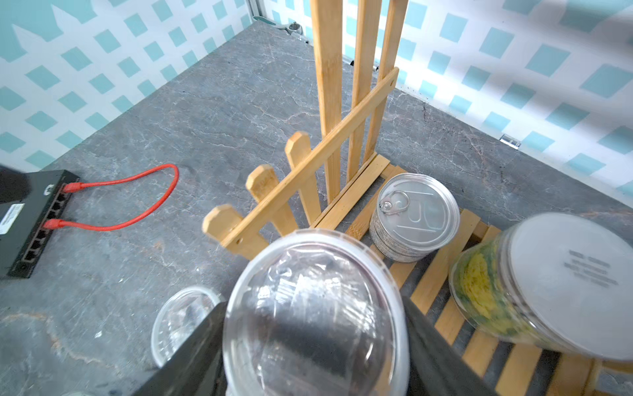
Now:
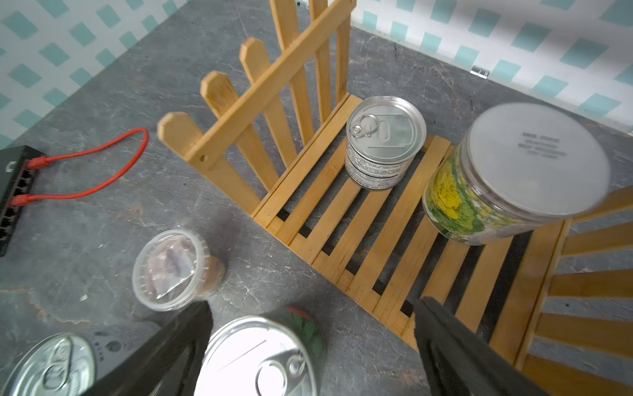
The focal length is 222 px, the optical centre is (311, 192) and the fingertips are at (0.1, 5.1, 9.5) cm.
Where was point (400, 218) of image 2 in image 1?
[426, 294]
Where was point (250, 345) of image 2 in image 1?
out of view
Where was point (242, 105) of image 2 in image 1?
[281, 190]
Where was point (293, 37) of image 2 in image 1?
[335, 123]
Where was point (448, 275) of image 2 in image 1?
[476, 368]
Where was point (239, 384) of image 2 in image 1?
out of view
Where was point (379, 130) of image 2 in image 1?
[410, 210]
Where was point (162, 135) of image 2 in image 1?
[206, 228]
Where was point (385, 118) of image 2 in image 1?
[417, 197]
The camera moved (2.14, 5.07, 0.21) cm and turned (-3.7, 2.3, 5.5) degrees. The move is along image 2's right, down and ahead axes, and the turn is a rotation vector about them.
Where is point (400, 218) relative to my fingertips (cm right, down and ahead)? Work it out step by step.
In image 1: (426, 294)
Lens distortion: small, but non-square pixels can throw off triangulation
Depth ≈ 24.8 cm
Right of the camera = (x − centre x) × depth / focal length = (400 − 311) × 24.8 / 222 = 9.9 cm
Down from the camera = (y − centre y) × depth / focal length = (218 − 192) × 24.8 / 222 = 2.9 cm
From the fingertips = (right, down, depth) − fingertips = (9.9, 2.9, 24.8) − (0.1, 5.1, 9.5) = (9.8, -2.2, 15.3) cm
Would the fingertips close on that exact spot? no
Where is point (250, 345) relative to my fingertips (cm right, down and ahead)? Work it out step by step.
In image 1: out of view, so can't triangulate
Depth ≈ 13.3 cm
Right of the camera ≈ -3.7 cm
Down from the camera ≈ 8.6 cm
From the fingertips = (right, down, depth) − fingertips = (-3.7, 8.6, 13.3) − (0.1, 5.1, 9.5) = (-3.8, 3.5, 3.8) cm
Would the fingertips close on that exact spot? no
